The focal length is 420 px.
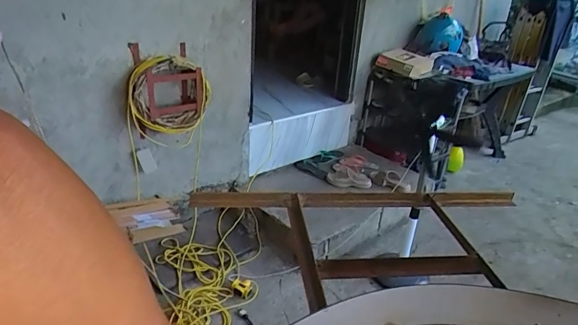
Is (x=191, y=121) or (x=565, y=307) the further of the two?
(x=191, y=121)

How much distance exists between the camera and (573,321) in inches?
24.31

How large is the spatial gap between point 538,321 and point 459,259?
168 millimetres

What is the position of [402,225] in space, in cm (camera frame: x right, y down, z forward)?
(64.0, 35.5, 236.2)

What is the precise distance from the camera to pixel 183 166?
1974mm

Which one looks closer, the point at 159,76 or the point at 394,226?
the point at 159,76

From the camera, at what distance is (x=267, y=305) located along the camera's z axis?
5.893ft

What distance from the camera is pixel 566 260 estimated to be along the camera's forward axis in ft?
7.540

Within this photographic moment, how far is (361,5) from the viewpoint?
7.115 feet

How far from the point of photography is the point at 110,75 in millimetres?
1718

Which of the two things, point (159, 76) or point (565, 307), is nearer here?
point (565, 307)

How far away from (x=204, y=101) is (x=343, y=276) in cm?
120.7

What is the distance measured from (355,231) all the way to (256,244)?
50.7 centimetres

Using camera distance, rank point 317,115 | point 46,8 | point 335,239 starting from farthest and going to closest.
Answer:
1. point 317,115
2. point 335,239
3. point 46,8

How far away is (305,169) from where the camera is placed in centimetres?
264.5

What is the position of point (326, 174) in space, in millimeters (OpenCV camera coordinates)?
(227, 72, 2548)

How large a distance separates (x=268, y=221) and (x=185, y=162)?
488 millimetres

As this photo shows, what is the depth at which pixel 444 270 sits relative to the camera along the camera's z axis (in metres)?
0.782

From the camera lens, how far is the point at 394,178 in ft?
8.289

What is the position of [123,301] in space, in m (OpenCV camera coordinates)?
(-0.085, 0.071, 0.213)

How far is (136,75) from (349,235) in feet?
4.019

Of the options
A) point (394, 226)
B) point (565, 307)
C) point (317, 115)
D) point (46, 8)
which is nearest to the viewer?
point (565, 307)

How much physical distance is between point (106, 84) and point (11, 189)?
171.5 cm
